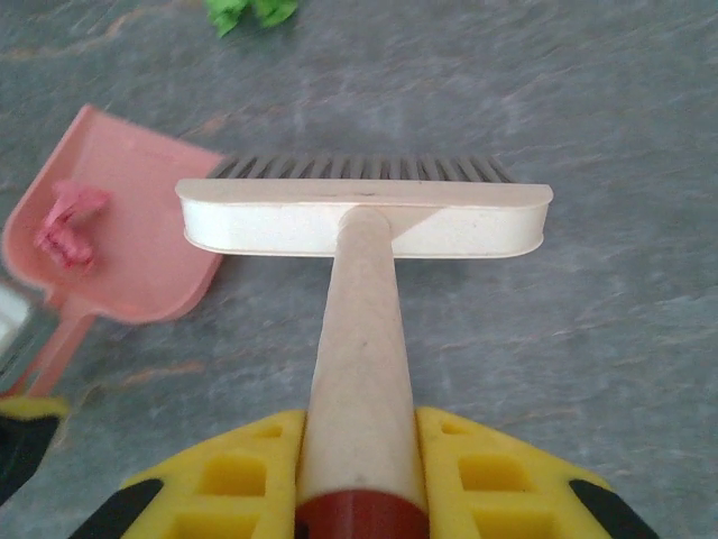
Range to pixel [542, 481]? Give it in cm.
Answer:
roughly 6.7 centimeters
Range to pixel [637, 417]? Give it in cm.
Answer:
roughly 26.7 centimeters
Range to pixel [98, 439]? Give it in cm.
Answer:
roughly 28.3 centimeters
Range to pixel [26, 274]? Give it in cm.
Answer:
roughly 26.9 centimeters
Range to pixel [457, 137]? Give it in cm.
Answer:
roughly 29.9 centimeters
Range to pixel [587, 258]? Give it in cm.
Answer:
roughly 28.2 centimeters
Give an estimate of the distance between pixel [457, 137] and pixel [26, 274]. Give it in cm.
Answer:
roughly 29.0 centimeters
